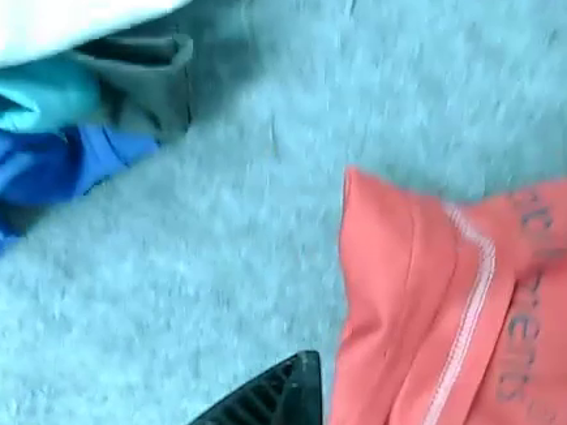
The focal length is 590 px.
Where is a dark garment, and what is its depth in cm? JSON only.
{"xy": [141, 71], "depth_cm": 20.0}
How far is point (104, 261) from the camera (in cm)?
26.6
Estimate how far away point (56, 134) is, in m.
0.227
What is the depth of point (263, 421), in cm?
11.1
